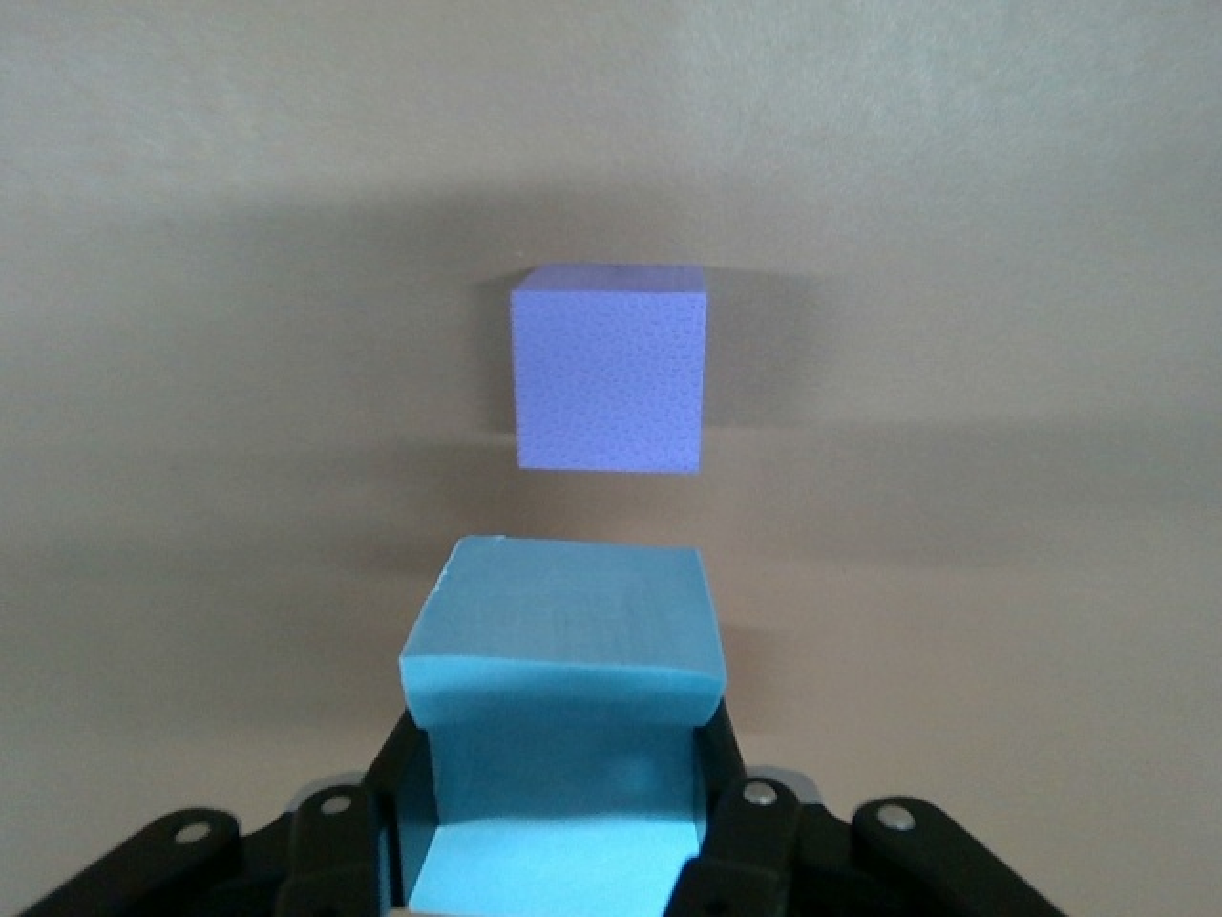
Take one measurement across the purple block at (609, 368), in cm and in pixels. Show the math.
Physical size ≈ 6.2 cm
Edge pixels: (512, 368), (705, 368)
Apparent size = 705 − 512 = 193 px
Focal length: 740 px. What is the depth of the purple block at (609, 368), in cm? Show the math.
Depth = focal length × physical size ÷ apparent size = 740 × 6.2 ÷ 193 = 23.8 cm
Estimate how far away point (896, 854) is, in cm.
9.9
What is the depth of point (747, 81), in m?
0.256
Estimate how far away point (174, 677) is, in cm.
38.8
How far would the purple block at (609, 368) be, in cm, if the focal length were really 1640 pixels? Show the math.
Depth = focal length × physical size ÷ apparent size = 1640 × 6.2 ÷ 193 = 52.7 cm
